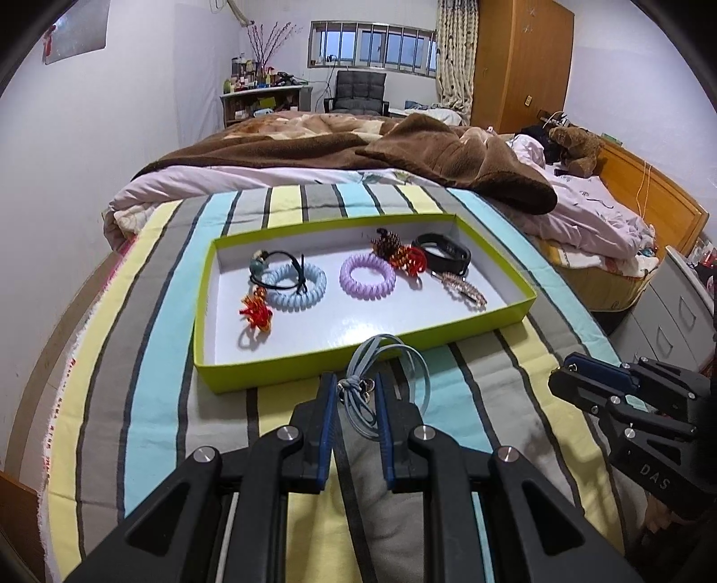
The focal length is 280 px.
What's the camera depth reading for the surface at [510, 330], in centimetres? A rough figure will do. Reply in plain English.
Answer: The camera depth at the surface at [510, 330] is 23 centimetres.
What depth would a depth sensor at the camera report for the surface at [144, 457], in centimetres? A rough figure will do. Reply in plain English.
Answer: The z-distance from the camera to the surface at [144, 457] is 12 centimetres.
More than 20 centimetres between the camera and the surface at [304, 197]? Answer yes or no.
Answer: yes
What is the distance between the surface at [400, 74] and the surface at [215, 215], measured point to point, in centimetres? A rough figure will do. Reply in plain English.
Answer: The distance of the surface at [400, 74] from the surface at [215, 215] is about 260 centimetres.
How far off is the surface at [215, 215] from whoever took this picture, in centimetres? A rough figure will do. Reply in plain English.
Answer: The z-distance from the camera to the surface at [215, 215] is 33 centimetres.
Estimate the camera's range to the surface at [581, 401]. Report lengths in centimetres. A rough figure will do. Reply in plain English.
Answer: From the viewpoint of this photo, the surface at [581, 401] is 11 centimetres away.
Estimate depth: the surface at [400, 74]. Report lengths in centimetres. A rough figure will do. Reply in plain English.
Answer: Seen from the camera, the surface at [400, 74] lies at a depth of 183 centimetres.
How far does the camera sit from the surface at [486, 283], in centimetres? A rough figure will do. Reply in plain English.
Answer: In this image, the depth of the surface at [486, 283] is roughly 27 centimetres.
